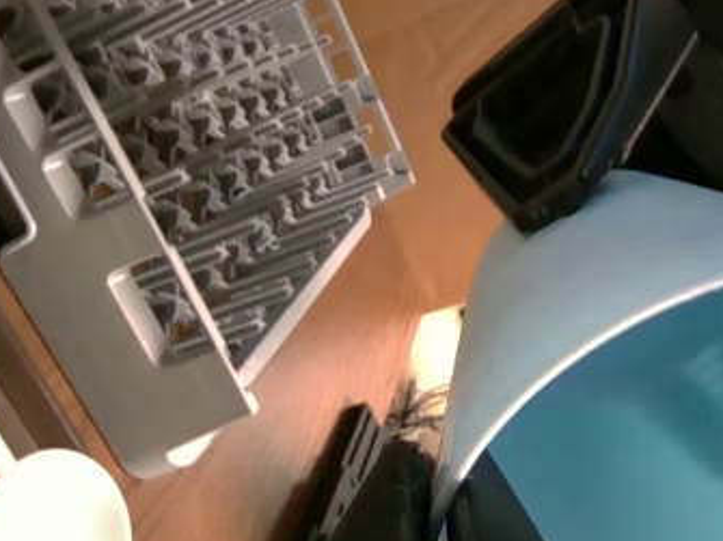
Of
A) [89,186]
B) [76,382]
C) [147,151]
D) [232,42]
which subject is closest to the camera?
[89,186]

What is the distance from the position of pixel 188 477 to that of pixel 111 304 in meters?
0.156

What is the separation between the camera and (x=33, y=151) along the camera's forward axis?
0.384 meters

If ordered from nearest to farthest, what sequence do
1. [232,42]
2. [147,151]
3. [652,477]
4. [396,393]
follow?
1. [652,477]
2. [147,151]
3. [232,42]
4. [396,393]

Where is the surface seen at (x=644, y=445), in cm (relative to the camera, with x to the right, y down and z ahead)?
(5.8, 3.6, 14.0)

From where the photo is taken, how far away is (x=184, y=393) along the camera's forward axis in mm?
420

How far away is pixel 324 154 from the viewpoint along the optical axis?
2.470 ft

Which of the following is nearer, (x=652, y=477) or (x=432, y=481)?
(x=432, y=481)

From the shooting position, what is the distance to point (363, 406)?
29.61 inches

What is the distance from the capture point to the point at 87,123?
37.8 centimetres

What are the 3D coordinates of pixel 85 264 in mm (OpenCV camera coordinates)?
(-151, -4, 402)

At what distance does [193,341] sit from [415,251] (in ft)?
2.174

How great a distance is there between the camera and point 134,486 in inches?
17.97

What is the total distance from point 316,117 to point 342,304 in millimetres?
213

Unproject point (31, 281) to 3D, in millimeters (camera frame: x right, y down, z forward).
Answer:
(-184, 5, 412)

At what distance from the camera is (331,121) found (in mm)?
798

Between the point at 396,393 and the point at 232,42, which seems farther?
the point at 396,393

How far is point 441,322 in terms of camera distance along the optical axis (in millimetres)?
1104

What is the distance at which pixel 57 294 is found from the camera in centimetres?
41.2

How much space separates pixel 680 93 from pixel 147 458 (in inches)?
14.95

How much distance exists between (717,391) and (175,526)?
417 mm

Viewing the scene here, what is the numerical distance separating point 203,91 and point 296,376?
272 millimetres

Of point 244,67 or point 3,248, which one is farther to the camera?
point 244,67
